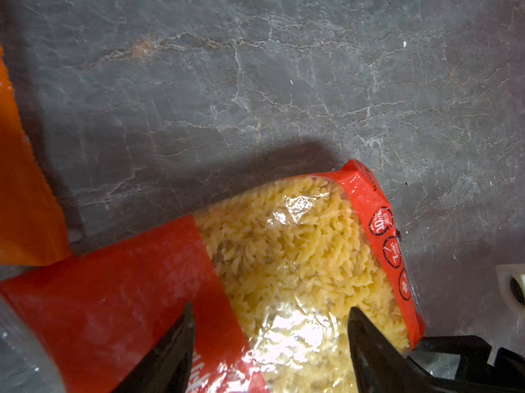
Prompt: Right or left: which direction should I push the orange bag at [12, 228] to widen its gap from the photo's centre line?
Response: left

Prompt: Which way should the gripper drift, left or right, to bump into the orange bag at [12, 228]?
Response: left

